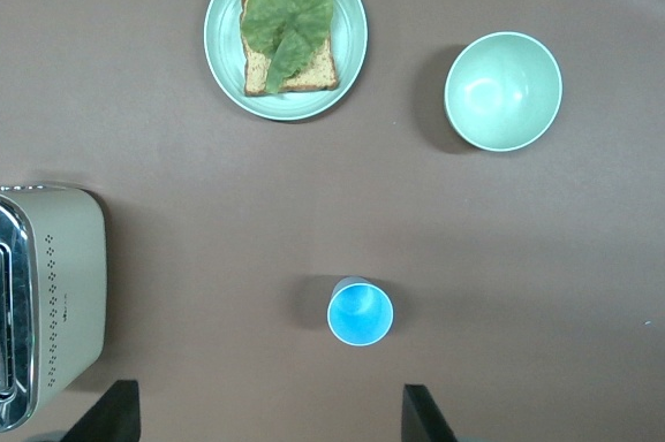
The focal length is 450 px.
| remaining gripper advance to the toaster | 27.2 cm |
| remaining gripper advance to the white-patched blue cup | 42.4 cm |
| the white-patched blue cup side-to-side offset from the fingertips | 8.8 cm right |
| the toaster left or right of hand | left |
| Cam-frame gripper up/down to face the toaster | up |
